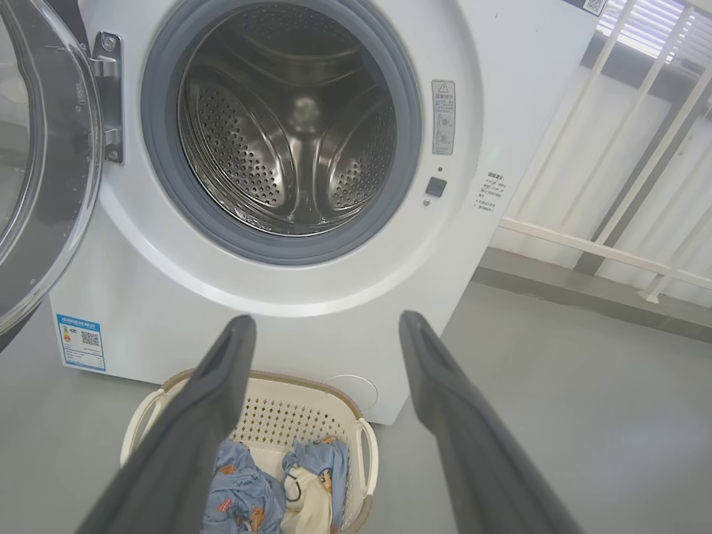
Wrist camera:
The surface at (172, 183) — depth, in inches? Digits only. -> 17.2
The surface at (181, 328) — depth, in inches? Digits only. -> 20.7
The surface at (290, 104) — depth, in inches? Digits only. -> 27.1
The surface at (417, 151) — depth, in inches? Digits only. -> 17.2
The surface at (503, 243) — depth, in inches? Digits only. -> 60.4
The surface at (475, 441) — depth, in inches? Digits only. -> 2.8
